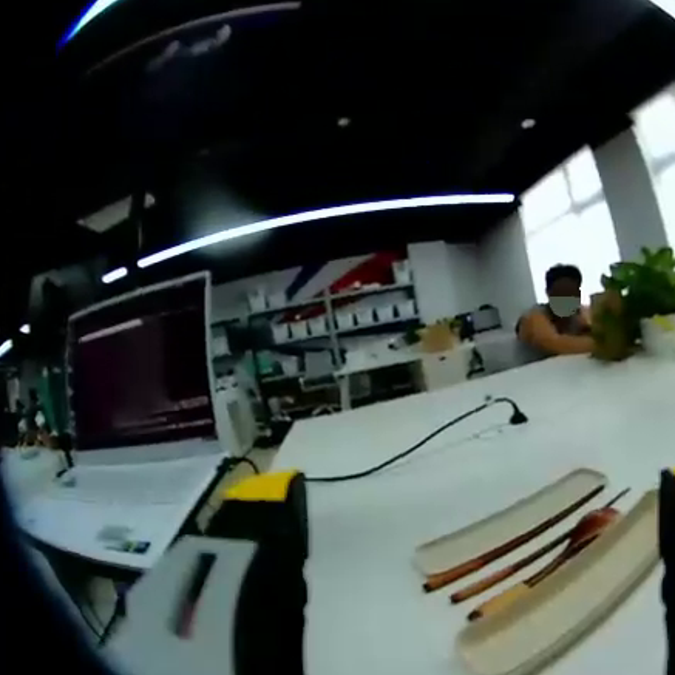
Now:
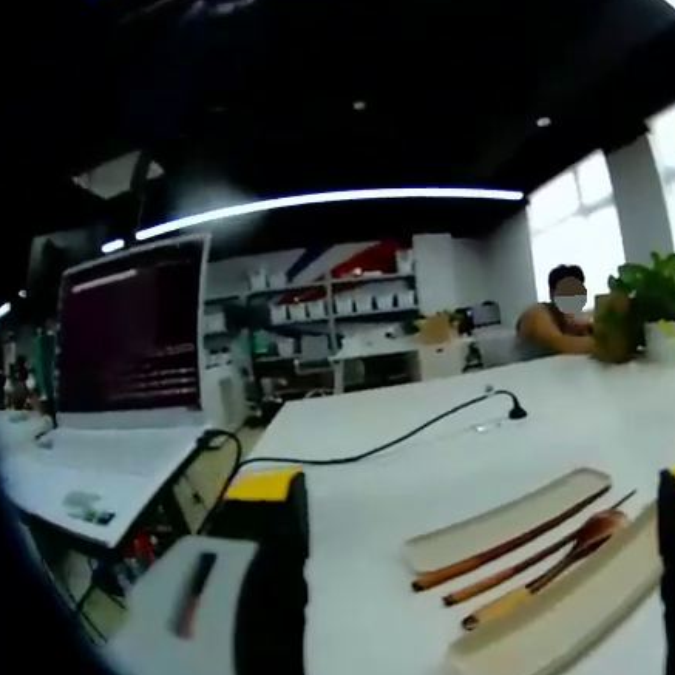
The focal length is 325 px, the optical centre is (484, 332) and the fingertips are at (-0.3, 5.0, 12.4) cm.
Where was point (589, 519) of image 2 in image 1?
[583, 518]
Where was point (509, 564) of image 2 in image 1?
[509, 562]
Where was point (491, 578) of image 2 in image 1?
[493, 576]
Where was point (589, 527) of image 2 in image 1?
[583, 525]
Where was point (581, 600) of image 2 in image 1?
[576, 590]
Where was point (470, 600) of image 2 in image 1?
[474, 597]
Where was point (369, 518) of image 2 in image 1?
[382, 527]
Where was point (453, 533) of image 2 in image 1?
[459, 538]
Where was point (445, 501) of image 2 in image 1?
[451, 508]
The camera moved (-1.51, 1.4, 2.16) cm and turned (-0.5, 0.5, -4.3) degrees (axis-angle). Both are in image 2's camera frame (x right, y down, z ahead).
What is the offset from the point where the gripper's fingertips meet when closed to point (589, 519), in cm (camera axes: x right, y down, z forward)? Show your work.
Match in image 1: (583, 518)
Lens distortion: too large to triangulate
Depth by eye ≈ 25.4 cm
Right of the camera ≈ 9.7 cm
Down from the camera ≈ 17.5 cm
Offset = (right, down, depth) - fingertips = (9.7, 17.5, 25.4) - (-0.3, 5.0, 12.4) = (10.0, 12.5, 13.0) cm
Between the fingers? no
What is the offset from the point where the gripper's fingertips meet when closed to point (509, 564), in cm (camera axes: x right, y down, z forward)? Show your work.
Match in image 1: (509, 562)
Lens distortion: too large to triangulate
Depth by eye ≈ 21.9 cm
Right of the camera ≈ 2.0 cm
Down from the camera ≈ 19.3 cm
Offset = (right, down, depth) - fingertips = (2.0, 19.3, 21.9) - (-0.3, 5.0, 12.4) = (2.3, 14.3, 9.5) cm
Between the fingers? no
